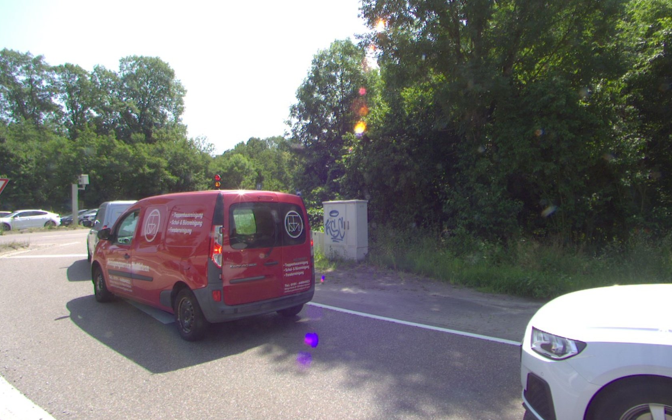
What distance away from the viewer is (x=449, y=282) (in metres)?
8.33

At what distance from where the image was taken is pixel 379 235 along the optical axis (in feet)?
40.1

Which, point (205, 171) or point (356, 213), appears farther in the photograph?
point (205, 171)

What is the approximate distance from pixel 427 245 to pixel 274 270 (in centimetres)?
610

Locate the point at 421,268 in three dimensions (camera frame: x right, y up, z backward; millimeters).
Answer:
(1974, -1296, -9140)

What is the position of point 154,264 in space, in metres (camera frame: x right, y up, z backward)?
(-2.42, -0.70, -5.25)

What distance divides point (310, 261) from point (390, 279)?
382cm

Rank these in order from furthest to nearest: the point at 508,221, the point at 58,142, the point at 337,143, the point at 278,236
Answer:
the point at 58,142 → the point at 337,143 → the point at 508,221 → the point at 278,236

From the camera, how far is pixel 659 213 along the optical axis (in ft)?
36.8

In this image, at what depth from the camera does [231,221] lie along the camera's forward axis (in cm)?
449

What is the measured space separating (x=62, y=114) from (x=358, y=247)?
74.2 m

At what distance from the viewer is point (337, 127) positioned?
61.5 feet

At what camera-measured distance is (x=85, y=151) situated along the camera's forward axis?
46354mm

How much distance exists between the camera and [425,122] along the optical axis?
13.6 metres

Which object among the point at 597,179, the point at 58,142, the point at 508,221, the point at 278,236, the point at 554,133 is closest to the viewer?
the point at 278,236

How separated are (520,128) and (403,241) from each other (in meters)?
4.24

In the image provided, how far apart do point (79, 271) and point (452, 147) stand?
37.5 feet

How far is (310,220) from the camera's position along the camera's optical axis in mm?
5500

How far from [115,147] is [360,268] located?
49943 millimetres

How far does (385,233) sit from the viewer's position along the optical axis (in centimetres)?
1254

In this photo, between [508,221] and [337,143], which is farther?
[337,143]

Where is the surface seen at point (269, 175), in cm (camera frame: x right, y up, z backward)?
(-1339, 672, -7920)

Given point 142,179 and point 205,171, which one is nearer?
point 142,179
